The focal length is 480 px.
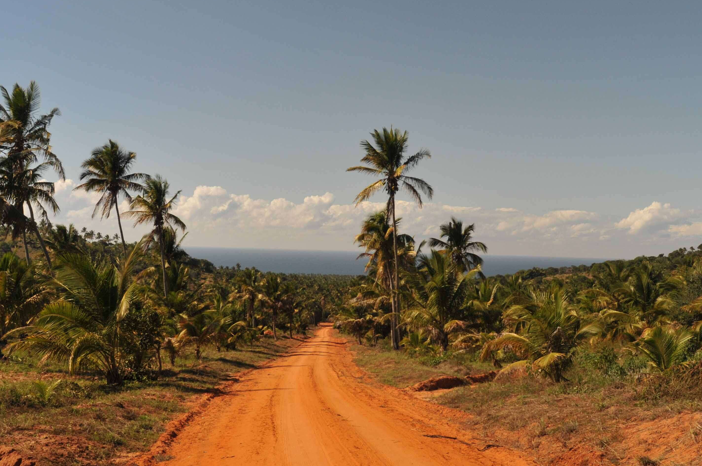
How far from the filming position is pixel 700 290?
24346 mm

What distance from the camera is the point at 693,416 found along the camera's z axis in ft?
25.0

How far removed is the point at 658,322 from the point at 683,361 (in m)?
13.4

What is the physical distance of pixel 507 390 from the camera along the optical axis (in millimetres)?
13168

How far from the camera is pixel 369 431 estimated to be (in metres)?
10.5

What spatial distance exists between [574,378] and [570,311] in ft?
6.46

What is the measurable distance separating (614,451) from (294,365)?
20011 mm

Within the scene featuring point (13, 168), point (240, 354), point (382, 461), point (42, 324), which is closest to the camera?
point (382, 461)

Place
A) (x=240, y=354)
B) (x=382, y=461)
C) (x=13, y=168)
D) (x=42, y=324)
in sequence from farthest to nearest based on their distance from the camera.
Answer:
(x=240, y=354) > (x=13, y=168) > (x=42, y=324) > (x=382, y=461)

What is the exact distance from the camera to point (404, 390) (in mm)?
16124

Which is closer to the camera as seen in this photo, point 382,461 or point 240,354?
point 382,461

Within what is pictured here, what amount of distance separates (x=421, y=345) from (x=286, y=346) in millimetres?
20340

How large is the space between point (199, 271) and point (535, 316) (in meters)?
37.2

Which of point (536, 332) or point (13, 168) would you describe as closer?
point (536, 332)

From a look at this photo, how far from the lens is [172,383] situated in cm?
1640

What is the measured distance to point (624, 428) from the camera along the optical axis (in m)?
8.34

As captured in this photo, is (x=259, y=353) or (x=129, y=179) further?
(x=259, y=353)

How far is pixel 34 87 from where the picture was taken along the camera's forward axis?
24446 mm

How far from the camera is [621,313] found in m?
16.3

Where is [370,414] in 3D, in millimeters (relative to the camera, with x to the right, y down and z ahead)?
(520, 4751, 12453)

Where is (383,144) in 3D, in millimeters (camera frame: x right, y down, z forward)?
(1757, -4681, 25659)

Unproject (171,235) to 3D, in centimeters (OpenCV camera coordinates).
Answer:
(-1107, 20, 2998)

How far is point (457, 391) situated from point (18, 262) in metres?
20.7
